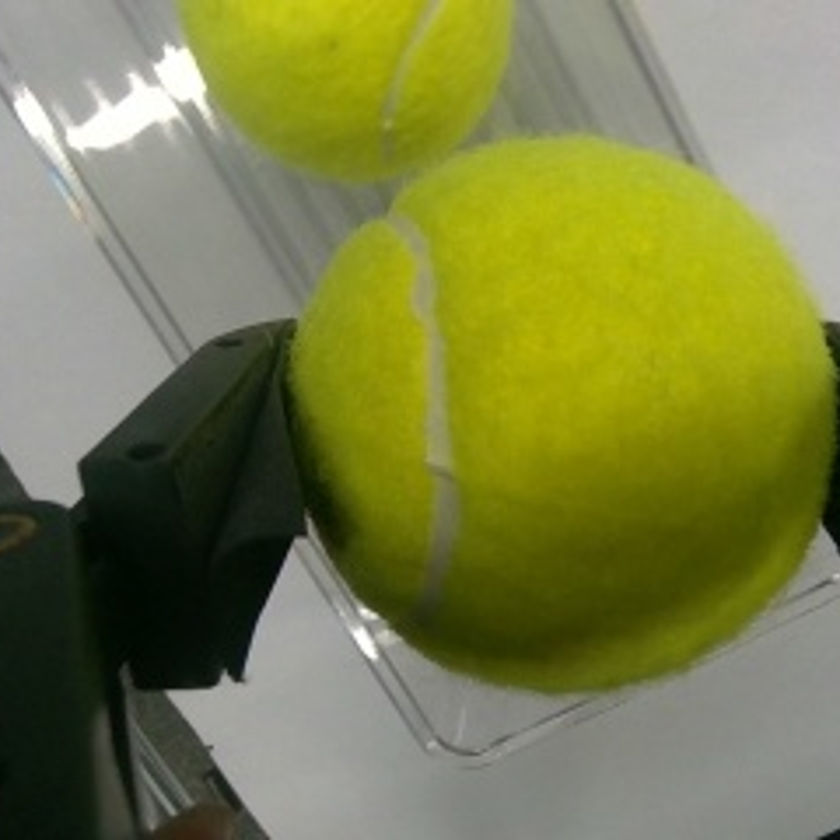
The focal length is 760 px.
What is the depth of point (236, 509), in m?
0.08
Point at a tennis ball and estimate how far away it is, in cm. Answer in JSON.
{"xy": [565, 376], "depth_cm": 7.8}
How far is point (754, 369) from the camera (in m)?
0.08
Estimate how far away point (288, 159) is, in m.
0.15
